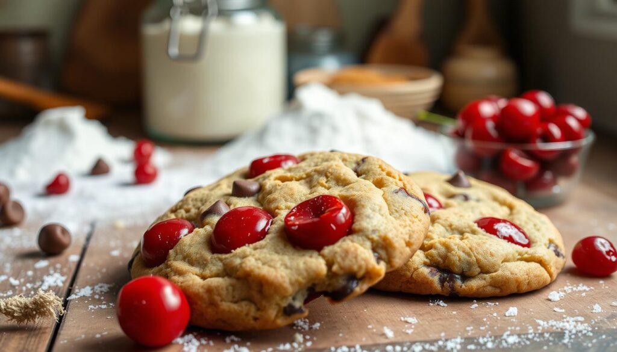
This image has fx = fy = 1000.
How far is the spot at pixel 152,62 from the glass bowl of cherries @ 524,144? No need to be exact.
roughly 25 cm

For this image, determine the depth of the glass bowl of cherries @ 524,144. No need to be exact.
Estimated at 49 cm.

The spot at pixel 416,265 from the spot at pixel 227,98, distance? No need to be exact.
Just about 26 cm.

